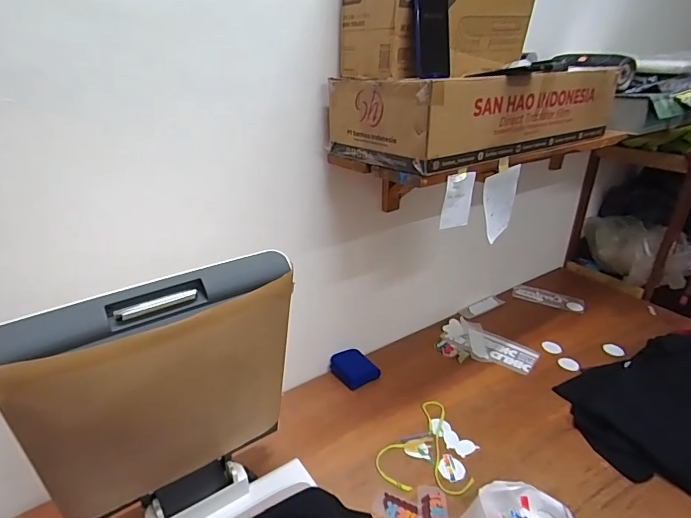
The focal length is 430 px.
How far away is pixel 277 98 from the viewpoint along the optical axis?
3.127 feet

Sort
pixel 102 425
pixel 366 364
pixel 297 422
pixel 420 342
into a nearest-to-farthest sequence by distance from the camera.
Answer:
pixel 102 425, pixel 297 422, pixel 366 364, pixel 420 342

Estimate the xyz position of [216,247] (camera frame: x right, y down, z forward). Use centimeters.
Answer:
(-34.0, -2.9, 109.7)

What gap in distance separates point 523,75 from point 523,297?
100.2 centimetres

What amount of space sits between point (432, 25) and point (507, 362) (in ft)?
3.171

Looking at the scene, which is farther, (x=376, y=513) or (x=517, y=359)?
(x=517, y=359)

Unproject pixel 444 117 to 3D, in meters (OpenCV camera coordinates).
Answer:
(0.165, -0.238, 0.726)

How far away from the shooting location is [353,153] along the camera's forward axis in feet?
2.908

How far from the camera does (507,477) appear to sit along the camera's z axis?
0.951 m

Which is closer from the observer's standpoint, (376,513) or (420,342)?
(376,513)

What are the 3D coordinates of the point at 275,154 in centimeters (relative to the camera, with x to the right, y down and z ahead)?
(-16.9, -25.2, 101.2)

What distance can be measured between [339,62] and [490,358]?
0.942 metres

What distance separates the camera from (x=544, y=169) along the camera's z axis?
64.16 inches

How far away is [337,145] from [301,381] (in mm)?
680

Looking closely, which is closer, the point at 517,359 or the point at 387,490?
the point at 387,490

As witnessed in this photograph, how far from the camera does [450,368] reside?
1278 millimetres

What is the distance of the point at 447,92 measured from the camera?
712 millimetres

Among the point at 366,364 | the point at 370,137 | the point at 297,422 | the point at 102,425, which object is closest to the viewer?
the point at 102,425

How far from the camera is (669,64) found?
1.099 meters

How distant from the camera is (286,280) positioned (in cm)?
67.2

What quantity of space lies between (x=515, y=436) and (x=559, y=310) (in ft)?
2.186

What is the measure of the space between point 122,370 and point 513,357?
3.683ft

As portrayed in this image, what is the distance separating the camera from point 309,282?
1140 millimetres
